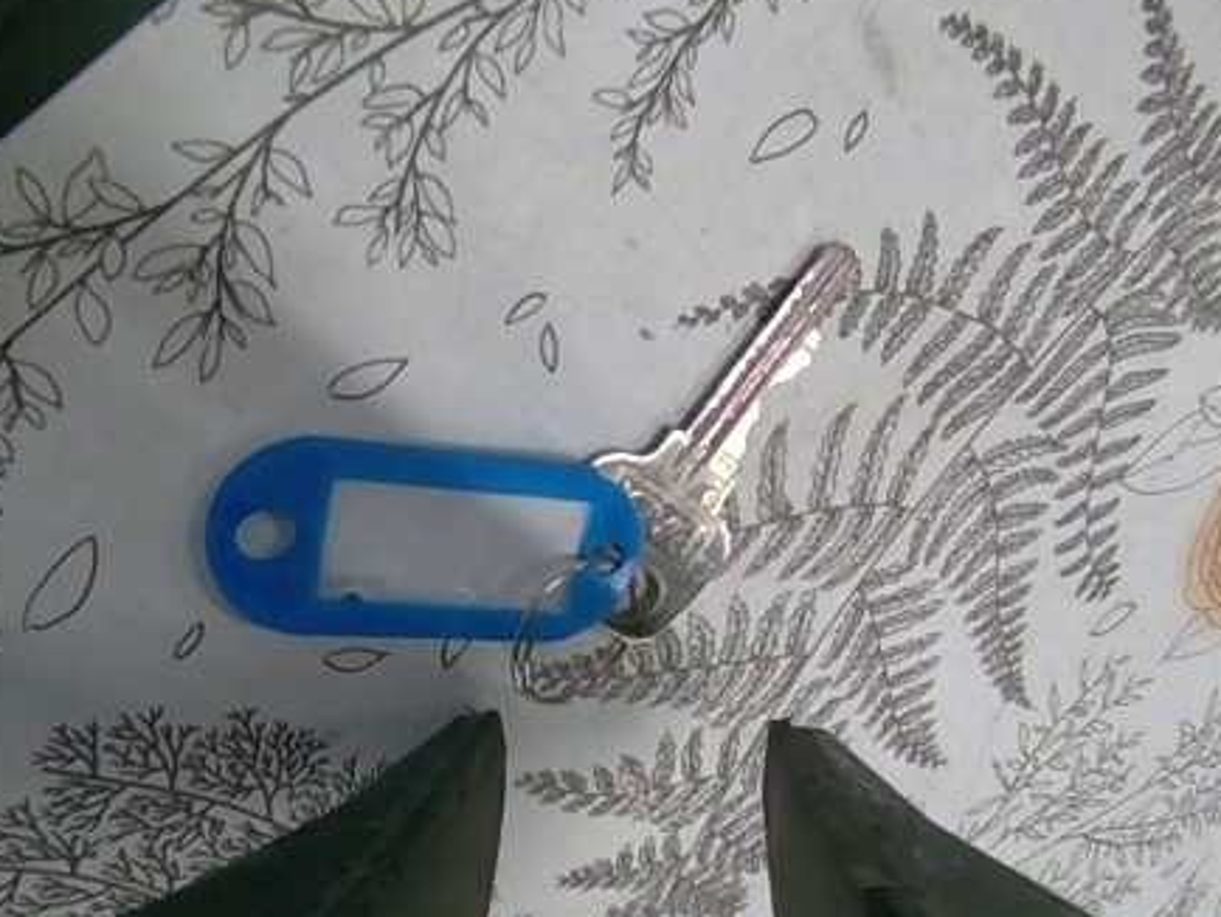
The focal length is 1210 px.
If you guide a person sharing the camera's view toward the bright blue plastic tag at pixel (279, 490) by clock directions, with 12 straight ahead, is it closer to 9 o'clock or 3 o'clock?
9 o'clock
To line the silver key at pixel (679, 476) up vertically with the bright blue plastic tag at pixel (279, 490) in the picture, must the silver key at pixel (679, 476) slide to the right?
no
